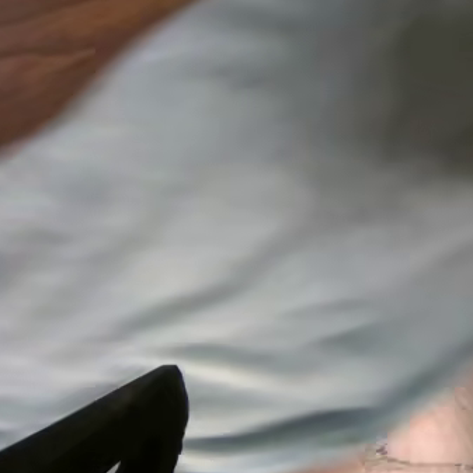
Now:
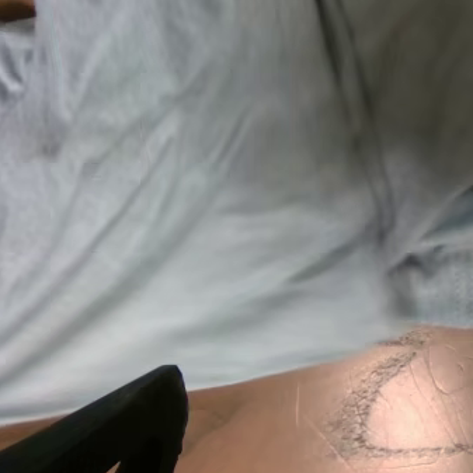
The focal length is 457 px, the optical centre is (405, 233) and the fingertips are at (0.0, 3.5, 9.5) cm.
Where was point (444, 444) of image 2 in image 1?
[464, 460]
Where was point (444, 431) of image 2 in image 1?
[465, 448]
